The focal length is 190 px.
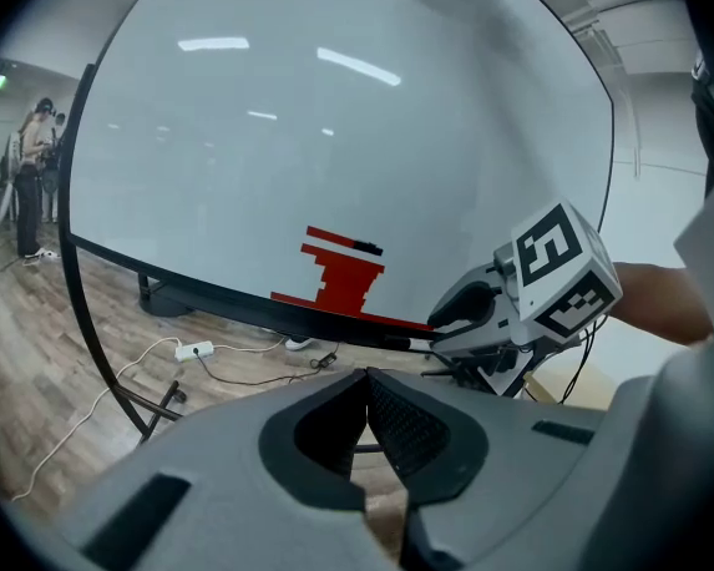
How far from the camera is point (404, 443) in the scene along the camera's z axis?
0.230 ft

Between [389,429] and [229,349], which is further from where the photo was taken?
[229,349]

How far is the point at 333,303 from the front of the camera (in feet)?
0.814

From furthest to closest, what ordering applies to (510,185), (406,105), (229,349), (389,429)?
(229,349) > (510,185) > (406,105) > (389,429)

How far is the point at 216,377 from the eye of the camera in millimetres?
871

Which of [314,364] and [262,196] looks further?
[314,364]

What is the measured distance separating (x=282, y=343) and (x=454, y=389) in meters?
1.317

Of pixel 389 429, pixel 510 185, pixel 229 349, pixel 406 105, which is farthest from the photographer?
pixel 229 349

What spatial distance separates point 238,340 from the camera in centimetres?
110.2

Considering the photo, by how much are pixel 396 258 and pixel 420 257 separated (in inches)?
1.30

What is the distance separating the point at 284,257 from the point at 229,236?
0.071 m

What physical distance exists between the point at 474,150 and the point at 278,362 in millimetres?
1308

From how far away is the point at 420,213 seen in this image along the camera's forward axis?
212 mm

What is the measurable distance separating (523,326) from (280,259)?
0.257 m

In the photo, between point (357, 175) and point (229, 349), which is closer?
point (357, 175)

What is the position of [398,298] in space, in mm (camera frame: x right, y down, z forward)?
(58, 19, 261)

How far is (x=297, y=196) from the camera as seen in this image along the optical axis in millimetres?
185

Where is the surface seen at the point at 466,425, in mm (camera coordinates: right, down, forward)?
(35, 47, 49)

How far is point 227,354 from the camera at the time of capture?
100.6 centimetres

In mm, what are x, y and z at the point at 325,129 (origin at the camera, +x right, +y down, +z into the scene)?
(-33, -162, 158)

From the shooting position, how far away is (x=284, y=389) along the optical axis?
7.8 cm

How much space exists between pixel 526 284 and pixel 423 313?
0.560ft

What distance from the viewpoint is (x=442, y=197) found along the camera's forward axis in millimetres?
205
